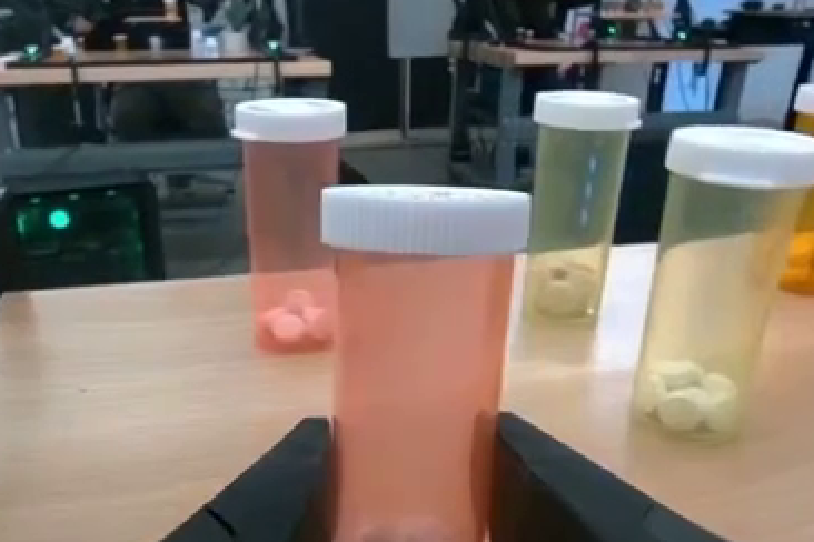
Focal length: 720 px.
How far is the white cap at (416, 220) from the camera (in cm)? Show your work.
Physical size ≈ 2.3 cm
Endpoints: (322, 216), (529, 225)
Size in pixels = √((529 - 322)² + (225 - 216)²) = 207 px
Depth = focal length × physical size / size in pixels = 720 × 2.3 / 207 = 8.0 cm
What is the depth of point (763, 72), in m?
3.932
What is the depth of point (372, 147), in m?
4.996
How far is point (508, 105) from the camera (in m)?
3.254
